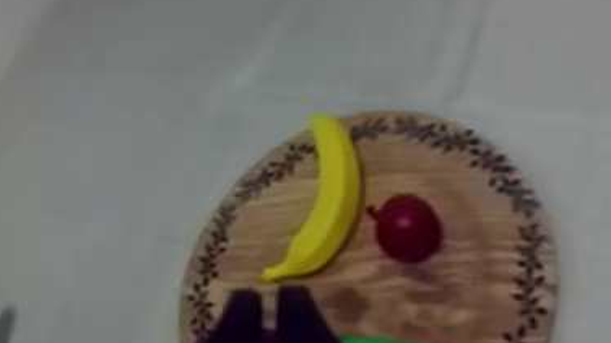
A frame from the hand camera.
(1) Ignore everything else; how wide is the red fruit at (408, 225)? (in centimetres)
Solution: Approx. 4.7 cm
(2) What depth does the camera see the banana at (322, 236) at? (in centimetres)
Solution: Approx. 48.2 cm
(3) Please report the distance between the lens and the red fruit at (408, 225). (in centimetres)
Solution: Approx. 44.3 cm
